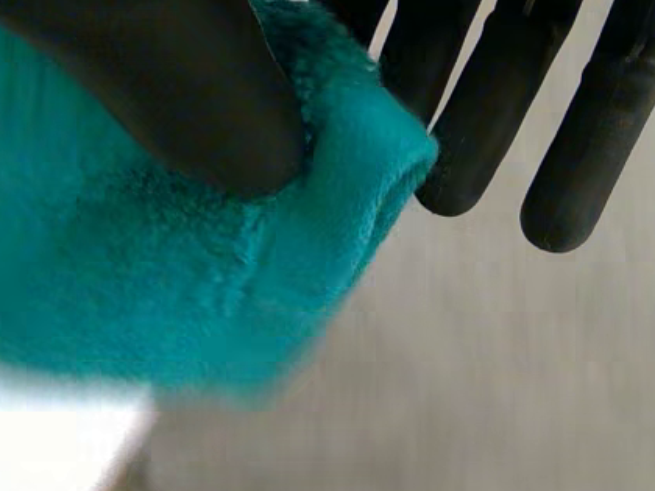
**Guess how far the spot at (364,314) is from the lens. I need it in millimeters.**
I'd estimate 776mm.

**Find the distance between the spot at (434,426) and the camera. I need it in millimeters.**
About 831mm from the camera.

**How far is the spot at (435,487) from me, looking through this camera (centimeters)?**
88.3cm.

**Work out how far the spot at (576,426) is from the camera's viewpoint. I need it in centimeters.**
I'd say 75.4cm.

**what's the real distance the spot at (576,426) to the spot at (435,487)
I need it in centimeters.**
That's roughly 23.5cm.

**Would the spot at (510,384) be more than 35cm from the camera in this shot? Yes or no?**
Yes.

